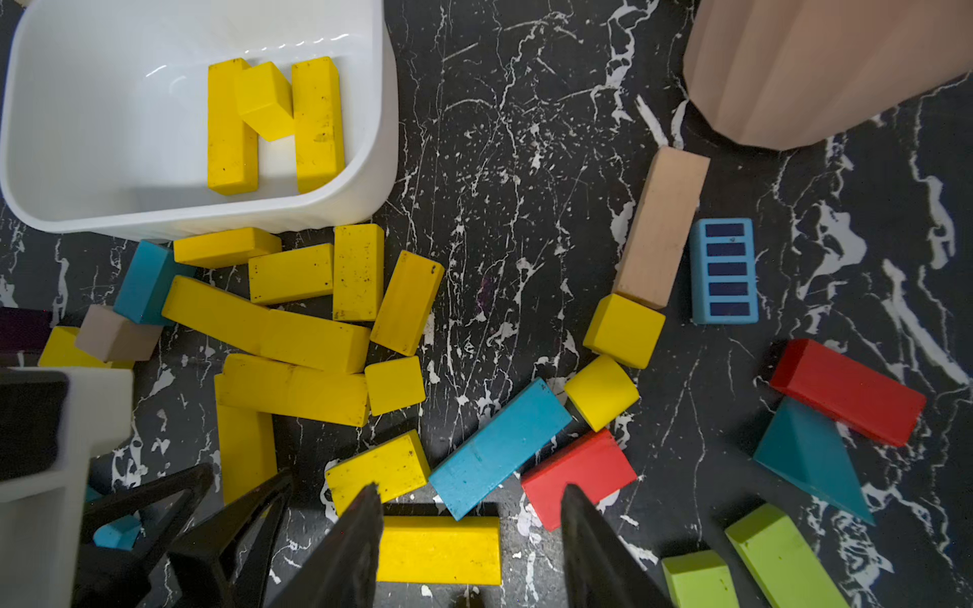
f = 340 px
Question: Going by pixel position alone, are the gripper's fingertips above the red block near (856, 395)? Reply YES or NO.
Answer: NO

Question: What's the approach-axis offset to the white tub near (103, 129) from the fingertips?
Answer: 20.0 cm

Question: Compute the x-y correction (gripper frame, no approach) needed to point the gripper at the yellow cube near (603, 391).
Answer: Right 7.1 cm / down 3.4 cm

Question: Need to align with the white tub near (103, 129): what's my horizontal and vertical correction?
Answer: Left 26.0 cm / up 8.6 cm

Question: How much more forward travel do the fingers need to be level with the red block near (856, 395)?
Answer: 8.3 cm

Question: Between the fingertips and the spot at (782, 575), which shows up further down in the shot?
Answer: The spot at (782, 575)

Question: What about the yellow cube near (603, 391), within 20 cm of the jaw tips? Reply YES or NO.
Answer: YES

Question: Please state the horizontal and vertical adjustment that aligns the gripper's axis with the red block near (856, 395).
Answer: Right 20.5 cm / down 3.3 cm

